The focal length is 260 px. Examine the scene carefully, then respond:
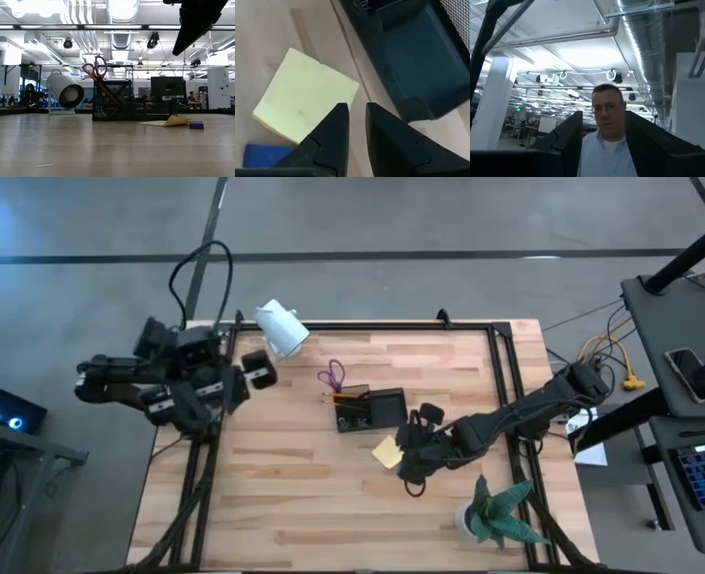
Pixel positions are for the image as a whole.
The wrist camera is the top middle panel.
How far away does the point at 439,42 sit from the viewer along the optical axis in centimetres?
28.4

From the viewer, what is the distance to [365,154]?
24.6cm

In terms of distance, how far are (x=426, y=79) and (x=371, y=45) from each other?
0.069m

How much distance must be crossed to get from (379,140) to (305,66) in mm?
169

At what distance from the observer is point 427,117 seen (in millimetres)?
217

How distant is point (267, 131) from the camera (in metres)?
0.226

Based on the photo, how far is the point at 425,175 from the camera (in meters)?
0.056

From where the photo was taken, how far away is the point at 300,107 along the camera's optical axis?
0.234 meters

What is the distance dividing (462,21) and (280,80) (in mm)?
193

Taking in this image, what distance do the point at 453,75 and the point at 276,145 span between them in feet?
0.635

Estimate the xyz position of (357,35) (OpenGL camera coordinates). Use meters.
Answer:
(0.005, 0.054, -0.262)

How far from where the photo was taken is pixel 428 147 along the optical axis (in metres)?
0.070

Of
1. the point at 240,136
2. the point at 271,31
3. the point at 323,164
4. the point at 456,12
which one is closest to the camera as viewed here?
the point at 323,164

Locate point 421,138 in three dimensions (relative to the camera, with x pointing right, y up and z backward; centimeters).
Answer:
(1.9, -1.4, -7.5)

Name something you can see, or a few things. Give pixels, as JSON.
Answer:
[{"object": "black mesh organizer", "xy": [433, 34]}]

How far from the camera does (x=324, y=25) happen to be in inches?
10.06

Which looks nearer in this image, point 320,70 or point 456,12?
point 320,70

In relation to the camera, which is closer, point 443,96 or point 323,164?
point 323,164
